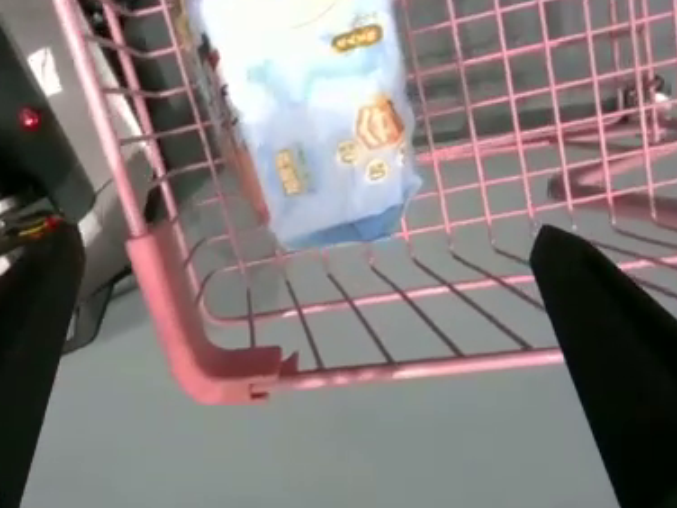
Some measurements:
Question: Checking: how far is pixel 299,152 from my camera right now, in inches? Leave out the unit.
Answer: 8.7

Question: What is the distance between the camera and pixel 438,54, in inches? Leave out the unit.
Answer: 34.6

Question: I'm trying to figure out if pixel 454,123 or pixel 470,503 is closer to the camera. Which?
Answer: pixel 454,123

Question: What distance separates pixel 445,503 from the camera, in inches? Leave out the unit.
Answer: 40.5

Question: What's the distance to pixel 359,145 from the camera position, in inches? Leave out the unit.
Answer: 8.9

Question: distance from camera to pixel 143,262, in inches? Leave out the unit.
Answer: 8.5

